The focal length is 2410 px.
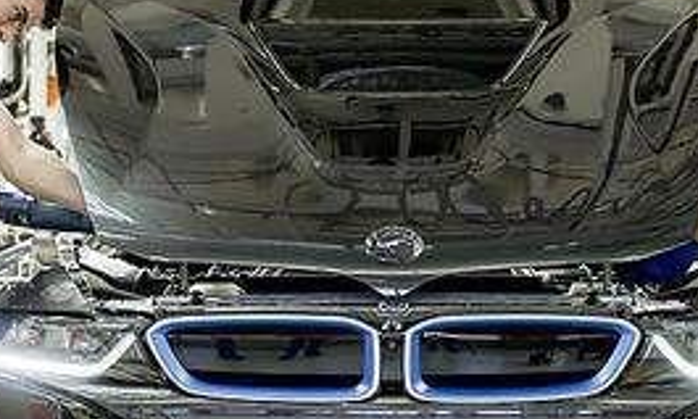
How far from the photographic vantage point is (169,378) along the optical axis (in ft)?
13.2

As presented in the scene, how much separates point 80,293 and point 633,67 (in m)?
1.19

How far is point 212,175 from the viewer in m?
4.48

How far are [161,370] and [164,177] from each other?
1.83 feet

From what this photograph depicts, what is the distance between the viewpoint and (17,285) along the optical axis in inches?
168

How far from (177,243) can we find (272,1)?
2.45ft

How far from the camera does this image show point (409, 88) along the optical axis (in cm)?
477

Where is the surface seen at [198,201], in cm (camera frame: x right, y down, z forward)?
(-27, -1, 441)

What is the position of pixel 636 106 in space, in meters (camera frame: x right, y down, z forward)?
(0.55, -0.20, 4.62)

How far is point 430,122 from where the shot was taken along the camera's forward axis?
465 centimetres

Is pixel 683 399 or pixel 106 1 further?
pixel 106 1

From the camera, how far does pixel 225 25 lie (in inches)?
187

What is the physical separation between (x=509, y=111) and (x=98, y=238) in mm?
835

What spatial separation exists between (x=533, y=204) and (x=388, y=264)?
36cm

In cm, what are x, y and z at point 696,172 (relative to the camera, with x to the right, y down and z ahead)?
(65, -7, 449)

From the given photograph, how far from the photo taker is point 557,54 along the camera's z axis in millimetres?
4737

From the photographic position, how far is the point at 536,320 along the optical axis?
4.05 metres

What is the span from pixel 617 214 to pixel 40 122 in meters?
5.55

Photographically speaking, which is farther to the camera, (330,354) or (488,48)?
(488,48)

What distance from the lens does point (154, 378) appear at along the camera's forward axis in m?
4.05
